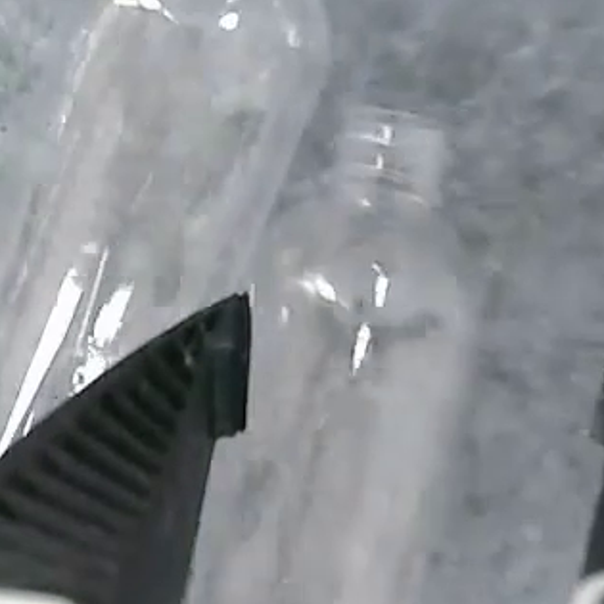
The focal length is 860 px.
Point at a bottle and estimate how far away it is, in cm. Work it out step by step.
Location: (181, 102)
Edges: (47, 135), (259, 228)
Apparent span = sqrt((259 - 47)^2 + (228 - 135)^2) = 232 px
Actual span: about 4.4 cm
Distance from the camera = focal length * actual span / apparent span = 860 * 4.4 / 232 = 16.3 cm
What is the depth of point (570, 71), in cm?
17.4
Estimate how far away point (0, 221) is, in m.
0.164
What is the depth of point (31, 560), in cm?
8.2
